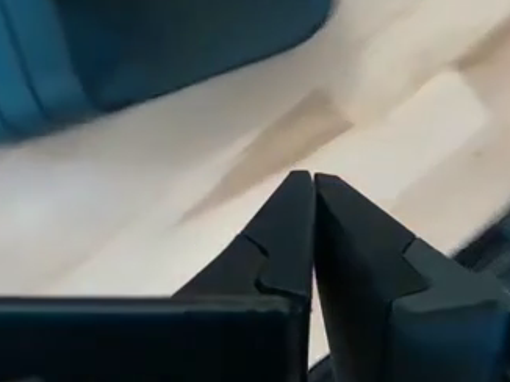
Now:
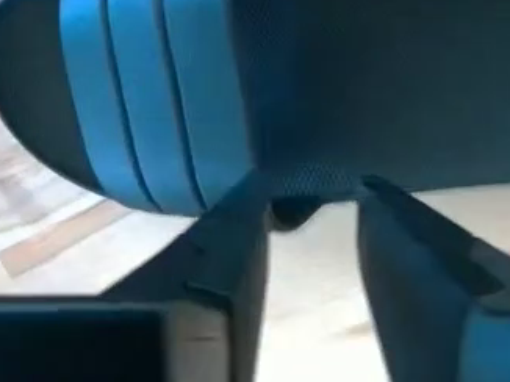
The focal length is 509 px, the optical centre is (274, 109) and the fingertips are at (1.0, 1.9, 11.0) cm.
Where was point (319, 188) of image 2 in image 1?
[126, 94]
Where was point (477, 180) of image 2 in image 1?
[221, 67]
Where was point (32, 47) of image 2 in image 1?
out of view
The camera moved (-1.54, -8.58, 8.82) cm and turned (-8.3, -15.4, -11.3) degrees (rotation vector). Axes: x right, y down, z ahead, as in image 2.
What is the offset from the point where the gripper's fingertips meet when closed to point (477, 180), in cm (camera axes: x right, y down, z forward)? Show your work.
Same point in image 1: (221, 67)
Lens distortion: small
Without the rotation = (221, 67) rotated by (8.3, 15.4, 11.3) degrees = (376, -6)
Parallax in y = -6 - 180 = -186 px
Pixels from centre = -6 - 109 = -115 px
Depth = (focal length × move down - pixels from centre × move ahead) / parallax = (509 × (-8.58) - (-115) × 8.82) / (-186) = (-4367.22 - (-1014.3)) / (-186) = -3352.92 / (-186) = 18.0 cm
Right of the camera = (x - centre x) × depth / focal length = (477 - 274) × 18.0 / 509 = 7.2 cm
Down from the camera = (y - centre y) × depth / focal length = (180 - 109) × 18.0 / 509 = 2.5 cm
Offset = (right, down, depth) - fingertips = (7.2, 2.5, 18.0) - (1.0, 1.9, 11.0) = (6.2, 0.6, 7.0) cm
Between the fingers? no
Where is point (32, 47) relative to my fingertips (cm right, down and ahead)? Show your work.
Same point in image 1: out of view, so can't triangulate
Depth ≈ 20.6 cm
Right of the camera = (x - centre x) × depth / focal length = (32 - 274) × 20.6 / 509 = -9.8 cm
Down from the camera = (y - centre y) × depth / focal length = (47 - 109) × 20.6 / 509 = -2.5 cm
Offset = (right, down, depth) - fingertips = (-9.8, -2.5, 20.6) - (1.0, 1.9, 11.0) = (-10.8, -4.4, 9.6) cm
Between the fingers? no
